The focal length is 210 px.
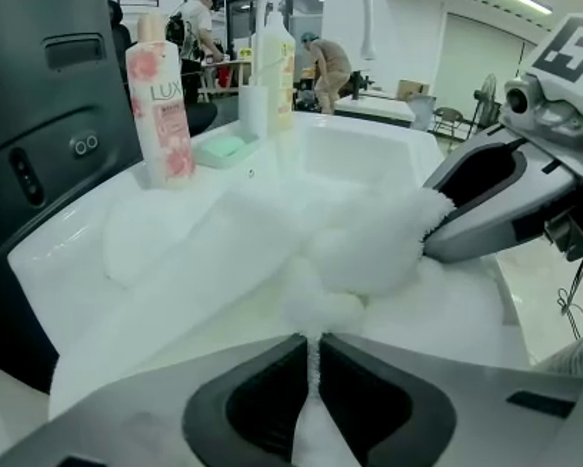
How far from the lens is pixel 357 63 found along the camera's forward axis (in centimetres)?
356.4

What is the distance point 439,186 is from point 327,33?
5172 millimetres

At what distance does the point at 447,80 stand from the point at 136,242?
522.8 cm

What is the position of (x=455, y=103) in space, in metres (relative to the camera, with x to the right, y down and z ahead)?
(3.219, -2.614, 3.223)

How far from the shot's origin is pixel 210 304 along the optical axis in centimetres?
13.6

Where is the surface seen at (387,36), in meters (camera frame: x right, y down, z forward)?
(1.782, -3.810, 3.023)

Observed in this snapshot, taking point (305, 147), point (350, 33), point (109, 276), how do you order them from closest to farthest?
point (109, 276) → point (305, 147) → point (350, 33)

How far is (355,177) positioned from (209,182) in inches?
16.07

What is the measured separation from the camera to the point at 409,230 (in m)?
0.123

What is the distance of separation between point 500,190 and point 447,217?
0.118 ft

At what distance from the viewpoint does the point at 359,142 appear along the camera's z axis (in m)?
0.522

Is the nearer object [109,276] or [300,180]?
[109,276]

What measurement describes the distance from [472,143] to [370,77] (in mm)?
4907

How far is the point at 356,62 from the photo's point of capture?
3.556 metres

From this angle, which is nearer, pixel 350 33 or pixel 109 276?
pixel 109 276

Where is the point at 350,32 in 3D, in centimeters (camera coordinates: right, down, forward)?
(109.3, -397.6, 321.1)

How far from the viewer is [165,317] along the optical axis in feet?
0.414

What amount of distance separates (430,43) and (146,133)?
5.143m

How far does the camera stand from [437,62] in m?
2.938

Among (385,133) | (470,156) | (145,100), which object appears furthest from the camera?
(385,133)

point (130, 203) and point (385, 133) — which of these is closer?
point (130, 203)

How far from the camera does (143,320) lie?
0.118 metres

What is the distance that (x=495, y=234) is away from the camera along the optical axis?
91 mm
